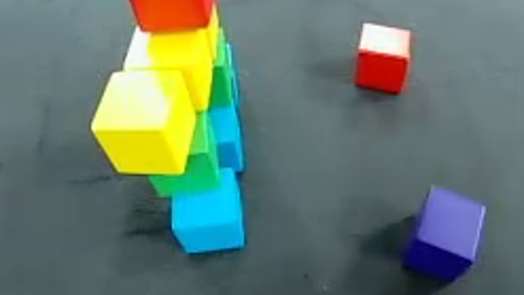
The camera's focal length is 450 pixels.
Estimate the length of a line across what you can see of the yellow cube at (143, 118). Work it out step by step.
True size ~ 4.0 cm
Edges: (143, 71), (143, 172)
Apparent size = 172 - 71 = 101 px
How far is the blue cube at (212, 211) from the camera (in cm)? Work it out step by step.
True size ~ 3.1 cm
Edges: (173, 216), (240, 208)
Apparent size = sqrt((240 - 173)**2 + (216 - 208)**2) = 67 px
Distance = focal length * true size / apparent size = 450 * 3.1 / 67 = 20.8 cm
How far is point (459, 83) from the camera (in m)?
0.27
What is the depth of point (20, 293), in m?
0.22
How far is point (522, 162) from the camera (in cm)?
23.6
